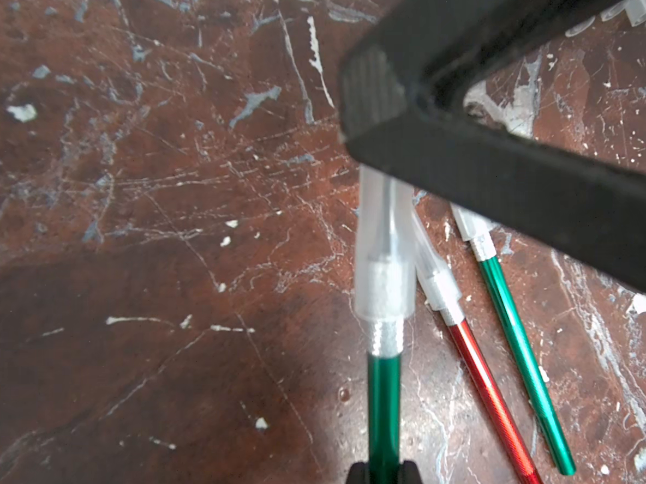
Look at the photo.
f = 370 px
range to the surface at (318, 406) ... 12.9 cm.
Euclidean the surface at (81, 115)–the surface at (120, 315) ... 5.9 cm.
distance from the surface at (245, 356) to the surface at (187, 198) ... 5.3 cm.
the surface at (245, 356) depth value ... 12.8 cm.
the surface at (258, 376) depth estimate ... 12.7 cm.
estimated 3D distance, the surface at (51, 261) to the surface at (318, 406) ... 9.2 cm.
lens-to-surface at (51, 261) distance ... 12.3 cm.
